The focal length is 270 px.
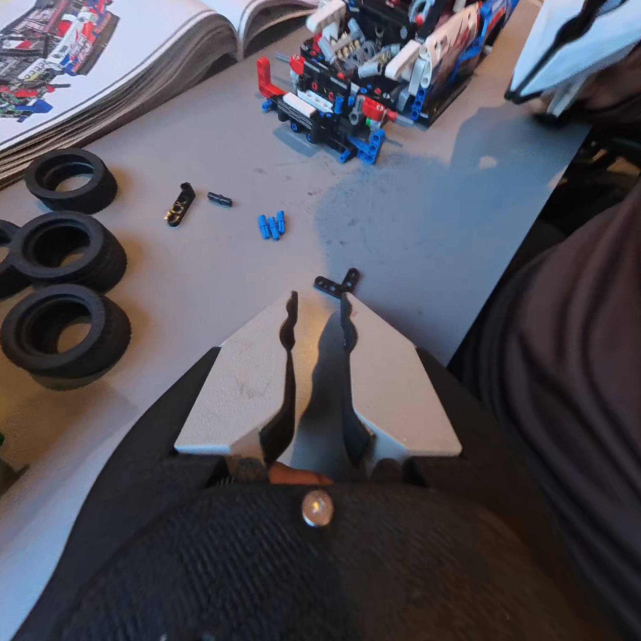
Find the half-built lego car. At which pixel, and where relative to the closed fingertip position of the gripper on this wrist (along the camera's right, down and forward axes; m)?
[374,69], offset (0.040, -0.167, 0.043)

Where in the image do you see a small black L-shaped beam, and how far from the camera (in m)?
(336, 285), 0.169 m

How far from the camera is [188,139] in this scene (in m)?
0.203

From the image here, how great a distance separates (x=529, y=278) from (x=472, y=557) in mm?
220

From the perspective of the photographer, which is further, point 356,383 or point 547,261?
point 547,261

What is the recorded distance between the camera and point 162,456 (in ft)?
0.203

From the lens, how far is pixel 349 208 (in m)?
0.198

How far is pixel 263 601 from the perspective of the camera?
1.56 inches

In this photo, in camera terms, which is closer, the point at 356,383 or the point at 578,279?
the point at 356,383

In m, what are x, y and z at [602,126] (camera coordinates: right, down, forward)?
(0.285, -0.196, 0.272)

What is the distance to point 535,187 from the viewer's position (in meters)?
0.231

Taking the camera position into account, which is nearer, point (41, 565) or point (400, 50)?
point (41, 565)

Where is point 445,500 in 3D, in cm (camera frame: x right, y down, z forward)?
(2.4, 3.4, 5.1)

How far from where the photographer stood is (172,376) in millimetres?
142

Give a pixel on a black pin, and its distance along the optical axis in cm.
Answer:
(220,199), 18.1 cm

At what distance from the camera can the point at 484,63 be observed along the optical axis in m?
0.294

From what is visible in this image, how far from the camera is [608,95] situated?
235mm

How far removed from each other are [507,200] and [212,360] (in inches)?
10.16

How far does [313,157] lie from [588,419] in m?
0.260

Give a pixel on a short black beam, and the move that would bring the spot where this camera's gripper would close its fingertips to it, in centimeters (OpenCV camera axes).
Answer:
[180,205], offset (-9.1, -6.0, 2.4)

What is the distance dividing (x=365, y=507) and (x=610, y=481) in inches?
7.85
